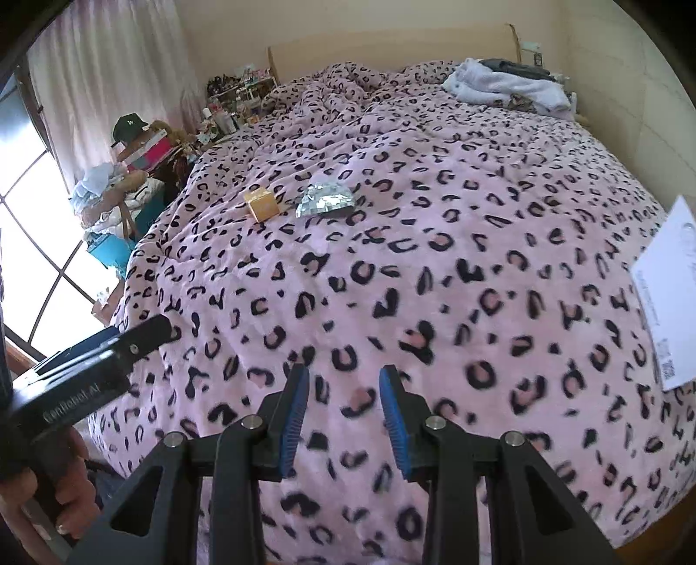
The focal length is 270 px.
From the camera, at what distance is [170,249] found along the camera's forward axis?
529mm

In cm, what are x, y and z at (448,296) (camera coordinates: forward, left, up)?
(29.6, -12.4, 0.3)

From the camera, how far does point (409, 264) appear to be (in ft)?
1.09

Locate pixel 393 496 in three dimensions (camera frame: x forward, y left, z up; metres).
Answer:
(0.198, -0.048, -0.186)

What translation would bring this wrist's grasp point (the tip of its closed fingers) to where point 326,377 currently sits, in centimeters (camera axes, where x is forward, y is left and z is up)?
(16.0, 1.8, -5.0)

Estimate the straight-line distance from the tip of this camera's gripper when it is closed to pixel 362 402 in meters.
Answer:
0.15

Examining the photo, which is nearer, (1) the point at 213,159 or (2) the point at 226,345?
(2) the point at 226,345

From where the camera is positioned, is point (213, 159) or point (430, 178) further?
point (213, 159)

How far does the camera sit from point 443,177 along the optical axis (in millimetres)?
428

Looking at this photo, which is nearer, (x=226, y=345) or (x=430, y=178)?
(x=226, y=345)

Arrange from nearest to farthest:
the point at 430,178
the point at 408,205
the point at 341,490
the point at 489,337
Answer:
the point at 341,490
the point at 489,337
the point at 408,205
the point at 430,178

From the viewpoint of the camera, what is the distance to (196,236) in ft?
1.63

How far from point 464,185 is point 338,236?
0.24 metres

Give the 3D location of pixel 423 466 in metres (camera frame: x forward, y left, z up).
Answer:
(0.063, -0.023, -0.048)

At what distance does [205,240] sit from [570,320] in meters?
0.62

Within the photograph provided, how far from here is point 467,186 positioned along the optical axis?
399 millimetres

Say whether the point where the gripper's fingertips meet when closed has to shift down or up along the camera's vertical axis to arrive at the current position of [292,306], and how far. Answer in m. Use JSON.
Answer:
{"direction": "up", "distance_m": 0.027}

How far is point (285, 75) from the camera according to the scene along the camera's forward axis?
1323mm

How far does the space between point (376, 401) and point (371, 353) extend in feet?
0.18

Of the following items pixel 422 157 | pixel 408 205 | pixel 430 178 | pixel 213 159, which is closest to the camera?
pixel 408 205

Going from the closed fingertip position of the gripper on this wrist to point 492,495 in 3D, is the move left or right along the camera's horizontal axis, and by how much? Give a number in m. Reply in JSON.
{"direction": "right", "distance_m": 0.044}

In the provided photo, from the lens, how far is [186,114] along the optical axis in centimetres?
127.8

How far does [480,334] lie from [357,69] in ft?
4.07

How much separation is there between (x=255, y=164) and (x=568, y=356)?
838mm

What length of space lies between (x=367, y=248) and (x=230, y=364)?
24.7 centimetres

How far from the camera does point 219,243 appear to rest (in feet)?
1.52

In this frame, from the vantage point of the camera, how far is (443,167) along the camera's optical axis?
44.7 cm
